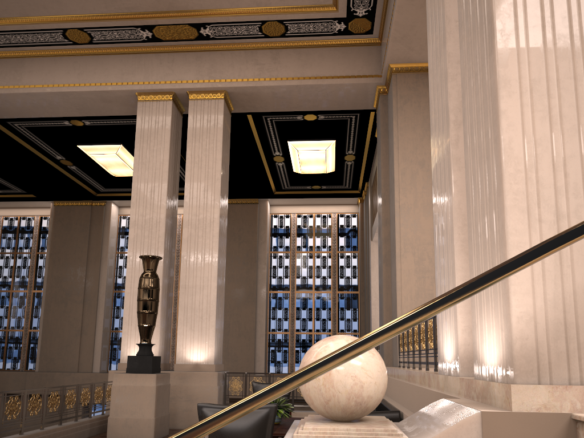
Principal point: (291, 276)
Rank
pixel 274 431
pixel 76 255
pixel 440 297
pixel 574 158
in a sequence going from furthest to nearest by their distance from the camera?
pixel 76 255, pixel 274 431, pixel 574 158, pixel 440 297

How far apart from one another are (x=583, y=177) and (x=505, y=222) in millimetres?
459

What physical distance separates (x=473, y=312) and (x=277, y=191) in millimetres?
13473

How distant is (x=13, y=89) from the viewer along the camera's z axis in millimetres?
9998

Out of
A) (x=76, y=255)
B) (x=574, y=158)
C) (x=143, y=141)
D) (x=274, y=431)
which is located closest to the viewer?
(x=574, y=158)

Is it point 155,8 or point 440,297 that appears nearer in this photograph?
point 440,297

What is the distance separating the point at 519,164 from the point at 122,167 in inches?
505

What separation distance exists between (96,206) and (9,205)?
10.9 feet

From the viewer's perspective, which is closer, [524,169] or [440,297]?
[440,297]

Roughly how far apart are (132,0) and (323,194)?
8560 millimetres

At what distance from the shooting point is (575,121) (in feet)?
8.51

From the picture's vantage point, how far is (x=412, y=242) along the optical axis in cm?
834

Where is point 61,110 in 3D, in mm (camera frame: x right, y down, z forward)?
(-4908, -3527, 10691)

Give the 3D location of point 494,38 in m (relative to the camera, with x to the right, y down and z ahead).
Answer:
(1.09, -1.29, 2.72)

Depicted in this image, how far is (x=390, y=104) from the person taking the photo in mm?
9140

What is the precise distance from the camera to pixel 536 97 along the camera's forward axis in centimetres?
263

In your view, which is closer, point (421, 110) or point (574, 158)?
point (574, 158)

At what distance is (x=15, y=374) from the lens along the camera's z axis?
1584 centimetres

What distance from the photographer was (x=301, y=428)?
2596 mm

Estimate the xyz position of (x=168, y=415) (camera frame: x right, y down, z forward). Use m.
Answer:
(-1.94, 2.19, 7.91)

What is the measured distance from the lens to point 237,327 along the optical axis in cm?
1580

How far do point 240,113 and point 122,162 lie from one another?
4.35 m

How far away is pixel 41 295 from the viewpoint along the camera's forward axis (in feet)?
56.3
